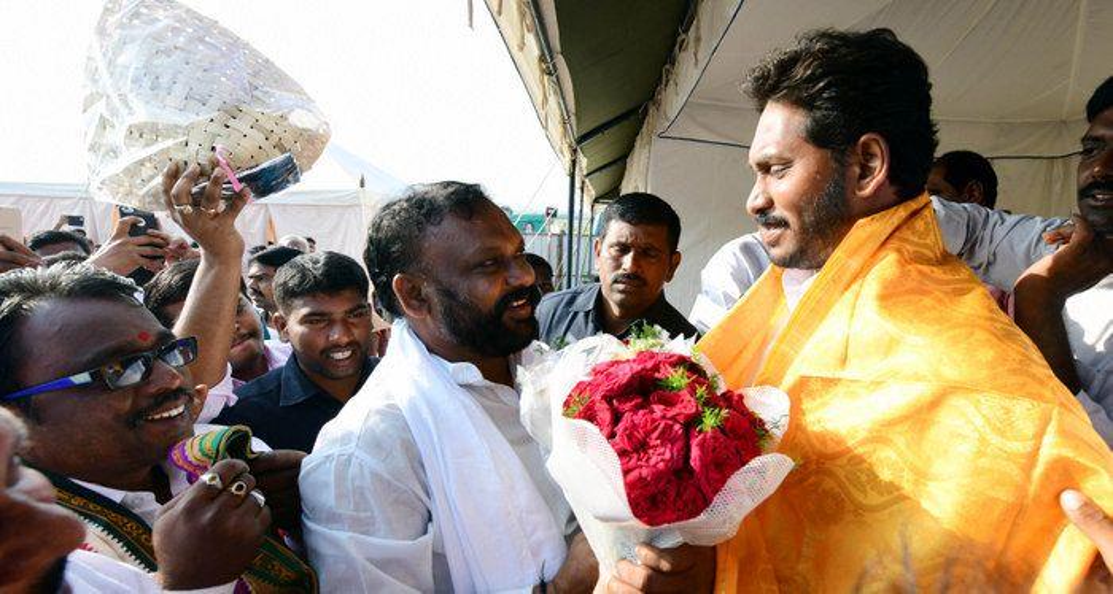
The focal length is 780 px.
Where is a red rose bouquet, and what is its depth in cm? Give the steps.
Pixel: (652, 440)
Opposite edges: (519, 377), (773, 488)
Size in the image = sqrt((773 - 519)^2 + (488 - 377)^2) = 277 px
Physical size: about 30.2 cm
Distance = focal length * physical size / size in the image = 780 * 30.2 / 277 = 85.0 cm
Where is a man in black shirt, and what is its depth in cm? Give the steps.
Pixel: (317, 351)
Opposite edges: (275, 447), (345, 256)
Size in the image = sqrt((345 - 275)^2 + (447 - 256)^2) = 203 px
Physical size: about 47.2 cm
Distance = focal length * physical size / size in the image = 780 * 47.2 / 203 = 181.4 cm
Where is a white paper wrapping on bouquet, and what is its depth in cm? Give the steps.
Pixel: (604, 469)
Opposite edges: (522, 408), (754, 507)
Size in the image = sqrt((754 - 522)^2 + (507 - 408)^2) = 252 px
Physical size: about 28.2 cm
Distance = focal length * physical size / size in the image = 780 * 28.2 / 252 = 87.3 cm
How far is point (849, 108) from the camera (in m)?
1.05
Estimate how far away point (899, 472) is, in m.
0.88
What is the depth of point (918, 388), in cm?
88.5
